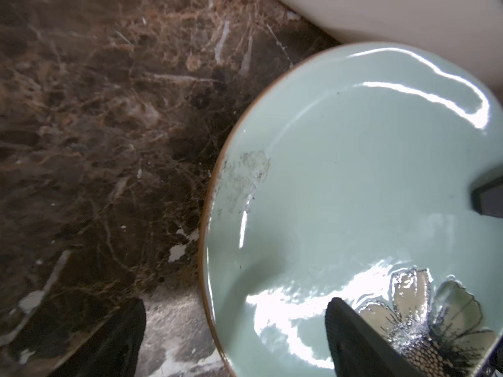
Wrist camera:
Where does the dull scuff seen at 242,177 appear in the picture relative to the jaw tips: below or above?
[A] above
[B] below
[A]
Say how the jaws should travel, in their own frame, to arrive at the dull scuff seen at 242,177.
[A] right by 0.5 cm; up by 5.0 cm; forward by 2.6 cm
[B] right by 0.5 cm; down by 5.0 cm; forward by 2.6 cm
[A]
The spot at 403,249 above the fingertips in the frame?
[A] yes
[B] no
[A]
